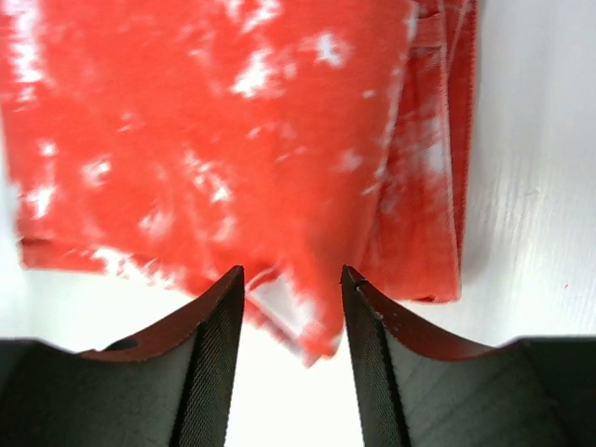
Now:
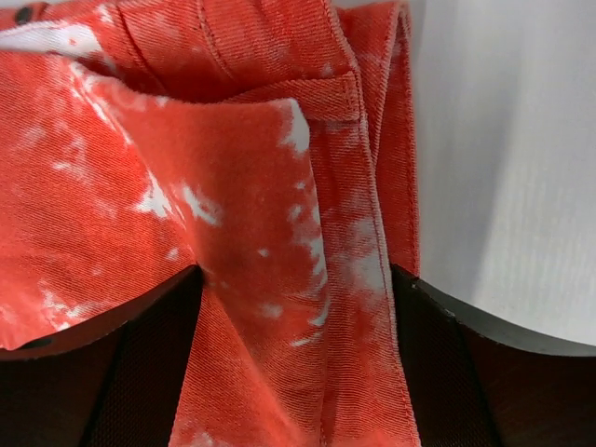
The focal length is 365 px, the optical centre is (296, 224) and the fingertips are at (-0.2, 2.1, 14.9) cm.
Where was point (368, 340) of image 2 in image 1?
[427, 211]
